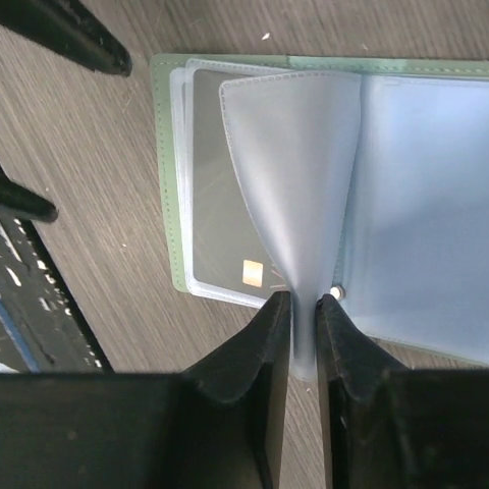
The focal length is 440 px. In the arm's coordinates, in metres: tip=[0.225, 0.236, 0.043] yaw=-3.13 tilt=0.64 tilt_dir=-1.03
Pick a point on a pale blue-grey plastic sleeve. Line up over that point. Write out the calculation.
Pale blue-grey plastic sleeve: at (295, 173)
Where the gripper would land: (300, 303)
Offset right in the picture ≈ -0.002 m
Offset up in the picture ≈ 0.043 m
Picture right, in the arm's axes = (cos(yaw), sin(yaw)) = (cos(-3.13), sin(-3.13)) = (-1.000, -0.012)
Picture up, in the arm's axes = (-sin(yaw), cos(yaw)) = (0.012, -1.000)
Move = offset right × picture right + offset up × picture up = -0.002 × (-1.000, -0.012) + 0.043 × (0.012, -1.000) = (0.003, -0.043) m
New position = tip + move = (0.225, 0.236) + (0.003, -0.043) = (0.228, 0.193) m
Length of the move = √(0.003² + (-0.043)²) = 0.043 m
Already lined up (within 0.02 m)? 0.043 ≥ 0.02, so no
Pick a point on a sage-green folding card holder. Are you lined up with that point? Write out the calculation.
Sage-green folding card holder: at (468, 204)
Where the gripper would land: (300, 303)
Offset right in the picture ≈ 0.049 m
Offset up in the picture ≈ 0.033 m
Picture right, in the arm's axes = (cos(yaw), sin(yaw)) = (cos(-3.13), sin(-3.13)) = (-1.000, -0.012)
Picture up, in the arm's axes = (-sin(yaw), cos(yaw)) = (0.012, -1.000)
Move = offset right × picture right + offset up × picture up = 0.049 × (-1.000, -0.012) + 0.033 × (0.012, -1.000) = (-0.049, -0.034) m
New position = tip + move = (0.225, 0.236) + (-0.049, -0.034) = (0.176, 0.202) m
Length of the move = √((-0.049)² + (-0.034)²) = 0.060 m
Lined up (within 0.02 m)? 0.060 ≥ 0.02, so no
